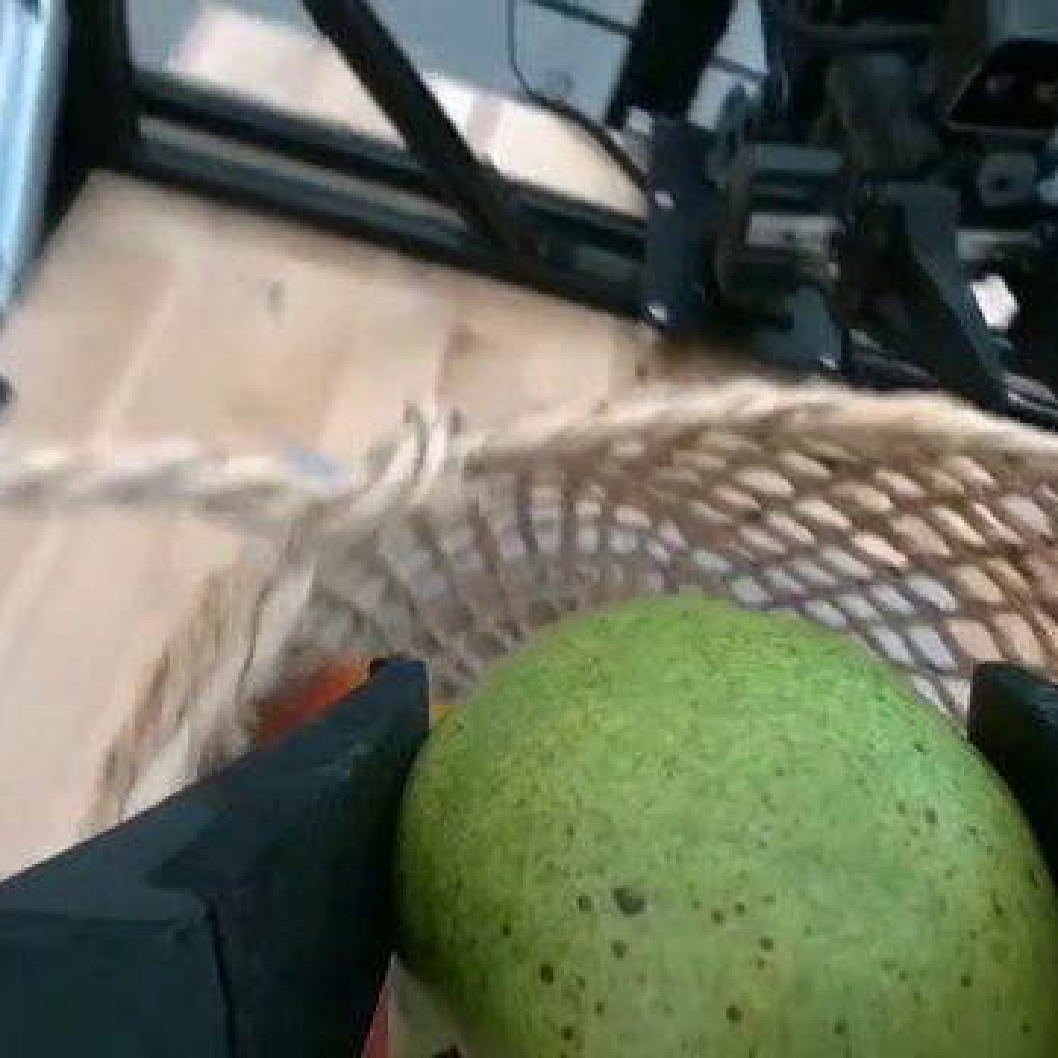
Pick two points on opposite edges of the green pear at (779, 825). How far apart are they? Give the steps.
True size: about 5.7 cm
Edge pixels: (398, 825), (1027, 825)
Size in the image = 1027 - 398 = 629 px
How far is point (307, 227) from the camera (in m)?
0.516
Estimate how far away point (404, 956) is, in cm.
8.4
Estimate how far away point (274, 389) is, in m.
0.452
